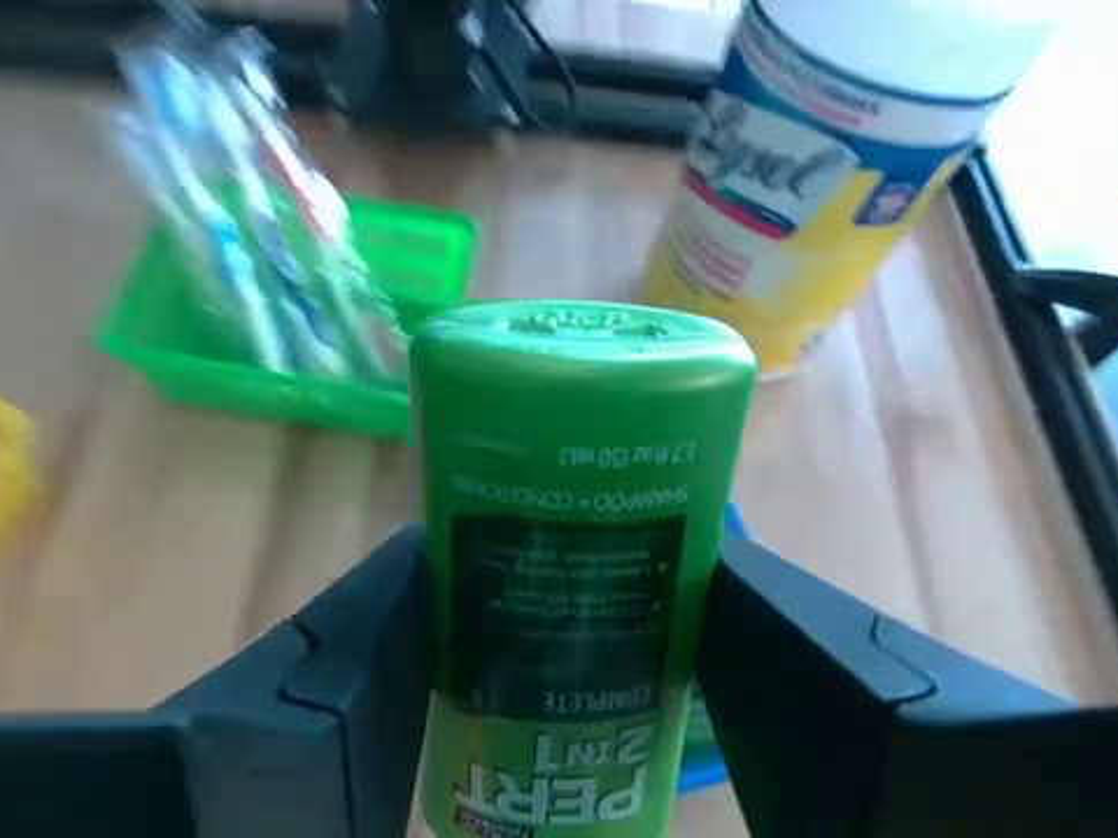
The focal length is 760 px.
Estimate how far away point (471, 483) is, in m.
0.082
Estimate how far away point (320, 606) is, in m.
0.076
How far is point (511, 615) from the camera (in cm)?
8.4
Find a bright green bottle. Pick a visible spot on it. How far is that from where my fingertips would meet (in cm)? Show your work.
Where the fingertips would meet: pixel (569, 547), depth ≈ 10.9 cm
Bright green bottle: pixel (583, 396), depth ≈ 7.6 cm
Forward = object depth - fingertip depth = 7.6 - 10.9 = -3.3 cm
Right of the fingertips ≈ -0.2 cm
Down from the fingertips ≈ -2.1 cm
Total distance = √(forward² + right² + down²) = √((-3.3)² + (-0.2)² + (-2.1)²) = 3.9 cm
